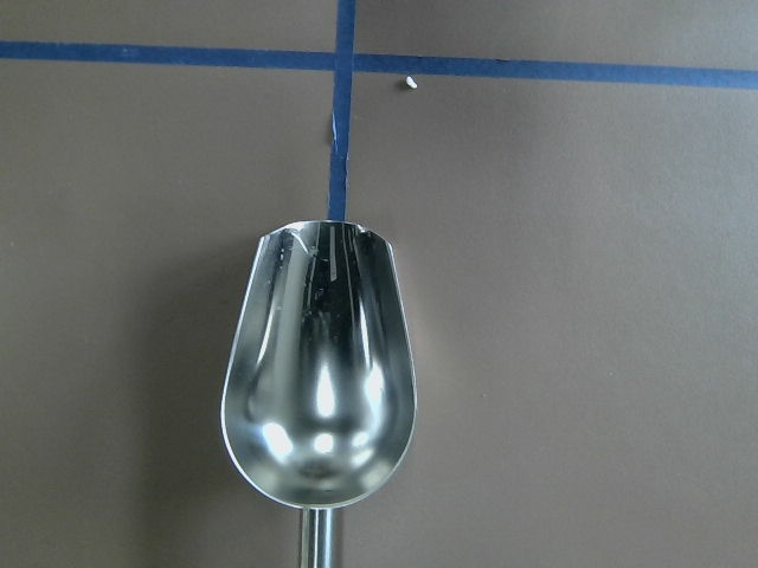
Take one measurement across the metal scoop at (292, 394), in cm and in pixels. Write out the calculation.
Actual size: about 9.8 cm
Endpoints: (223, 394), (415, 394)
Size in the image = 415 - 223 = 192 px
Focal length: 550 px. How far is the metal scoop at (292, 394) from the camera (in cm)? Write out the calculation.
Depth = focal length * actual size / size in the image = 550 * 9.8 / 192 = 28.1 cm
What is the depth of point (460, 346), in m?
0.31
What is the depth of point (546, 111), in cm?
30.4
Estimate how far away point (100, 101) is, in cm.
30.6
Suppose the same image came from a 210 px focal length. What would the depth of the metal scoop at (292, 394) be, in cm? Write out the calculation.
Depth = focal length * actual size / size in the image = 210 * 9.8 / 192 = 10.7 cm
